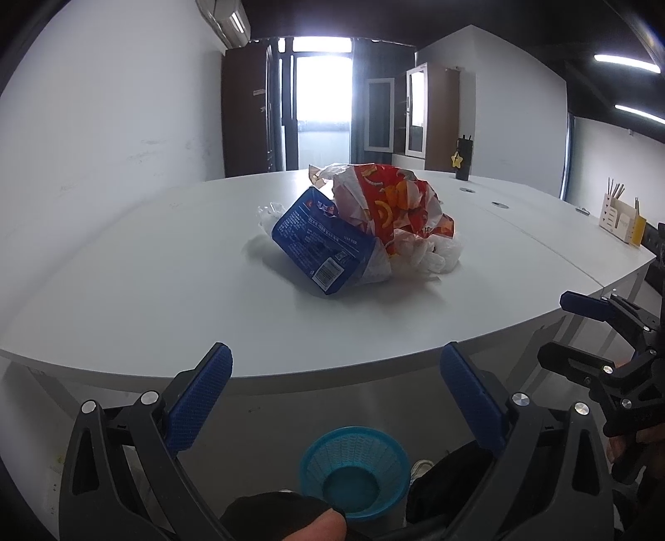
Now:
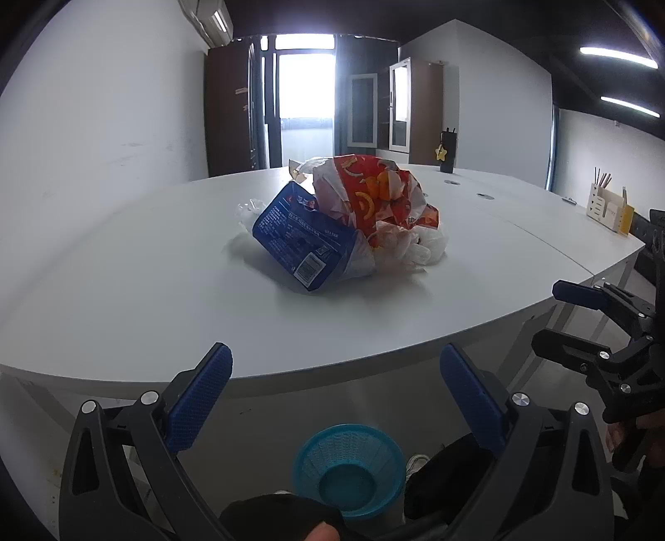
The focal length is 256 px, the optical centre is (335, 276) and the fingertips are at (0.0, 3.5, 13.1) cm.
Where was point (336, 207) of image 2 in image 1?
[355, 214]
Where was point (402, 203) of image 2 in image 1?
[420, 212]
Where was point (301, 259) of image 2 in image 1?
[320, 263]
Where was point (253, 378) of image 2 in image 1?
[259, 377]
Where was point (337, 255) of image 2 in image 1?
[355, 261]
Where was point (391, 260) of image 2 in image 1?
[407, 267]
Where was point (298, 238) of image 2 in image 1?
[317, 242]
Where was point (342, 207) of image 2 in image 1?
[361, 215]
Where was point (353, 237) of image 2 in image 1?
[372, 244]
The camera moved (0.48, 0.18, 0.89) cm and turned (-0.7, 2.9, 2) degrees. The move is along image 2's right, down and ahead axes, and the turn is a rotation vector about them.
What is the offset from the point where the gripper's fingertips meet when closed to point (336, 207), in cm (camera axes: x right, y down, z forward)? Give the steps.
Match in image 1: (355, 214)
Lens distortion: small
Corrected for the turn = (355, 214) rotated by (0.7, -2.9, -2) degrees = (340, 210)
Shift in x = 340 − 336 = 4 px, too small to triangulate
Depth by eye ≈ 25.7 cm
Right of the camera = (x − centre x) × depth ÷ focal length = (336 − 335) × 25.7 ÷ 256 = 0.1 cm
Down from the camera = (y − centre y) × depth ÷ focal length = (207 − 276) × 25.7 ÷ 256 = -6.9 cm
From the fingertips = (right, down, depth) − fingertips = (0.1, -6.9, 25.7) − (0.0, 3.5, 13.1) = (0.1, -10.4, 12.6) cm
Is that point where the fingertips would close? no
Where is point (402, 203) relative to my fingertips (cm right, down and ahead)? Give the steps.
Match in image 1: (420, 212)
Lens distortion: small
Corrected for the turn = (420, 212) rotated by (0.7, -2.9, -2) degrees = (404, 207)
Shift in y = 207 − 203 = 4 px, too small to triangulate
Depth by eye ≈ 23.9 cm
Right of the camera ≈ 6.6 cm
Down from the camera ≈ -7.2 cm
From the fingertips = (right, down, depth) − fingertips = (6.6, -7.2, 23.9) − (0.0, 3.5, 13.1) = (6.6, -10.7, 10.8) cm
Is that point where the fingertips would close? no
